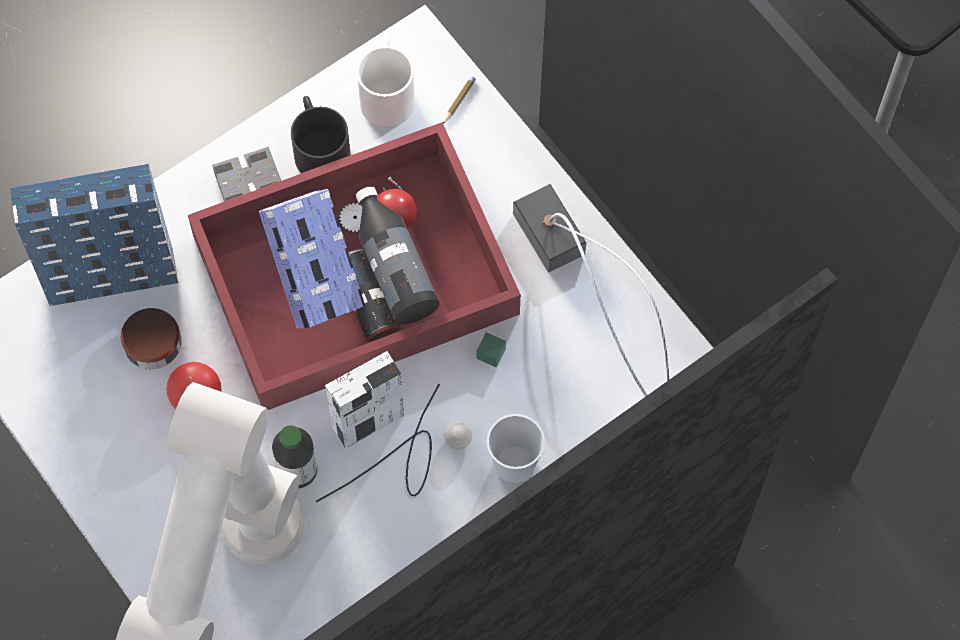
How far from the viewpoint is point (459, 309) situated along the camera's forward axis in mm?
3395

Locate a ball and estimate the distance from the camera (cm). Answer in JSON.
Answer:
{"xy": [458, 435], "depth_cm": 336.1}

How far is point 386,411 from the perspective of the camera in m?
3.355

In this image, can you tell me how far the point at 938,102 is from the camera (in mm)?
4418

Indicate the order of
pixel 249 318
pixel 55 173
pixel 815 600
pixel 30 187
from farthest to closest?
pixel 55 173 → pixel 815 600 → pixel 249 318 → pixel 30 187

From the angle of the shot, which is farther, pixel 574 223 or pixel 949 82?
pixel 949 82

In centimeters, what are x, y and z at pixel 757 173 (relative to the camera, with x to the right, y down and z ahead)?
(42.4, -22.4, 362.6)

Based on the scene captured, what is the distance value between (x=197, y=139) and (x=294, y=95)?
810mm

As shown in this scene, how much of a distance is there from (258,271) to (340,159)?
20.4 centimetres

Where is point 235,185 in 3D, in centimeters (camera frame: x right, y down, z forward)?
(-36.3, -19.9, 351.9)

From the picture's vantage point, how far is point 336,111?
350.9 cm

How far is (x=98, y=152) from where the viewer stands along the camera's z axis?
14.344 feet

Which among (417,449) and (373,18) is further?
(373,18)

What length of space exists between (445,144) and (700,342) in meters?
0.474

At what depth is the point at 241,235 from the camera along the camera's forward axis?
3.517 metres

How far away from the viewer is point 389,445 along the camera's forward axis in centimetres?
339.6

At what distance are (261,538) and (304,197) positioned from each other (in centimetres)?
48.8

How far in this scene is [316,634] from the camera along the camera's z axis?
108.49 inches

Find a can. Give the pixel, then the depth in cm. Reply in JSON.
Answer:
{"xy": [374, 300], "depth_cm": 342.1}
